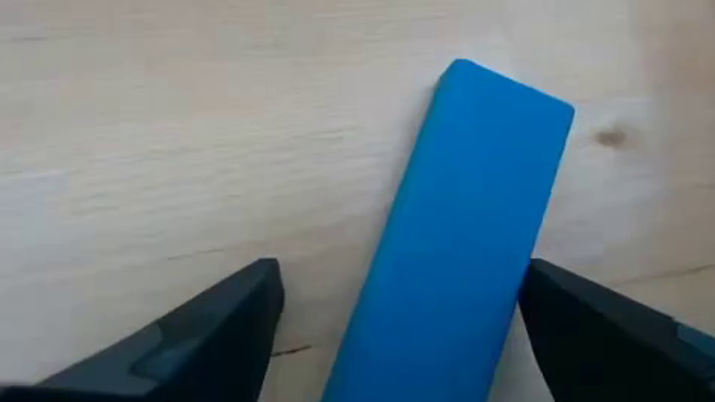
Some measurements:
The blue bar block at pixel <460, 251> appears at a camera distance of 9.9cm.
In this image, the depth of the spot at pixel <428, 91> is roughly 11.4cm.
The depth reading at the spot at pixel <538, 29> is 11.8cm.
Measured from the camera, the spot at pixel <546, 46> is 11.8cm away.
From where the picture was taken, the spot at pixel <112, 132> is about 10.5cm away.
